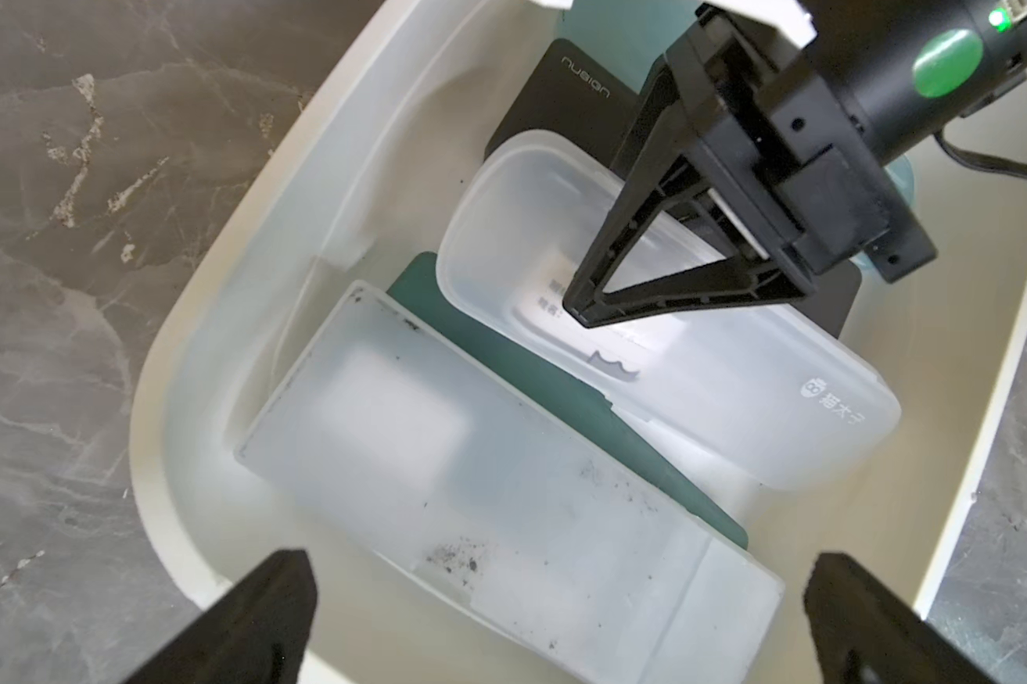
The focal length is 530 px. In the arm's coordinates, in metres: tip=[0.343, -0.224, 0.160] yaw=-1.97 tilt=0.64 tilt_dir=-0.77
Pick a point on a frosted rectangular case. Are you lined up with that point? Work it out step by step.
Frosted rectangular case: at (486, 503)
Spot straight below the gripper: (479, 464)
Gap right in the picture ≈ 0.002 m
Gap up in the picture ≈ -0.013 m
Picture right, in the arm's axes = (cos(yaw), sin(yaw)) = (cos(-1.97), sin(-1.97)) = (-0.389, -0.921)
Picture up, in the arm's axes = (-sin(yaw), cos(yaw)) = (0.921, -0.389)
Move = gap right × picture right + gap up × picture up = 0.002 × (-0.389, -0.921) + (-0.013) × (0.921, -0.389) = (-0.013, 0.003) m
Goal = tip + move = (0.343, -0.224) + (-0.013, 0.003) = (0.330, -0.221) m
Distance to move = √((-0.013)² + 0.003²) = 0.013 m
Lined up (within 0.02 m)? 0.013 < 0.02, so yes
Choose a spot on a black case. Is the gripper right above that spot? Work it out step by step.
Black case: at (551, 98)
Spot straight below the gripper: (479, 464)
Gap right in the picture ≈ 0.035 m
Gap up in the picture ≈ 0.148 m
Picture right, in the arm's axes = (cos(yaw), sin(yaw)) = (cos(-1.97), sin(-1.97)) = (-0.389, -0.921)
Picture up, in the arm's axes = (-sin(yaw), cos(yaw)) = (0.921, -0.389)
Move = gap right × picture right + gap up × picture up = 0.035 × (-0.389, -0.921) + 0.148 × (0.921, -0.389) = (0.123, -0.090) m
Goal = tip + move = (0.343, -0.224) + (0.123, -0.090) = (0.466, -0.314) m
Distance to move = √(0.123² + (-0.090)²) = 0.152 m
Lined up (within 0.02 m)? 0.152 ≥ 0.02, so no
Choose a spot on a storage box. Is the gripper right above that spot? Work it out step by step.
Storage box: at (233, 316)
Spot straight below the gripper: (479, 464)
Gap right in the picture ≈ -0.081 m
Gap up in the picture ≈ 0.050 m
Picture right, in the arm's axes = (cos(yaw), sin(yaw)) = (cos(-1.97), sin(-1.97)) = (-0.389, -0.921)
Picture up, in the arm's axes = (-sin(yaw), cos(yaw)) = (0.921, -0.389)
Move = gap right × picture right + gap up × picture up = -0.081 × (-0.389, -0.921) + 0.050 × (0.921, -0.389) = (0.078, 0.055) m
Goal = tip + move = (0.343, -0.224) + (0.078, 0.055) = (0.421, -0.169) m
Distance to move = √(0.078² + 0.055²) = 0.095 m
Lined up (within 0.02 m)? 0.095 ≥ 0.02, so no
